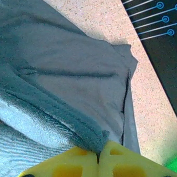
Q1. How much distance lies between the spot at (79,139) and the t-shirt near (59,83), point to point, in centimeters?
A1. 28.6 cm.

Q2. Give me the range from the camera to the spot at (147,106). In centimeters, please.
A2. 56.3 cm.

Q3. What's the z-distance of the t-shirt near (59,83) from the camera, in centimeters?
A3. 36.8 cm.

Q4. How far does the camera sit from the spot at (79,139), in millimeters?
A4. 87 mm.

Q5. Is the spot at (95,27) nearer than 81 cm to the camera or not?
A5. Yes.

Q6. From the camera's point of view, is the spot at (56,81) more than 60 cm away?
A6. No.

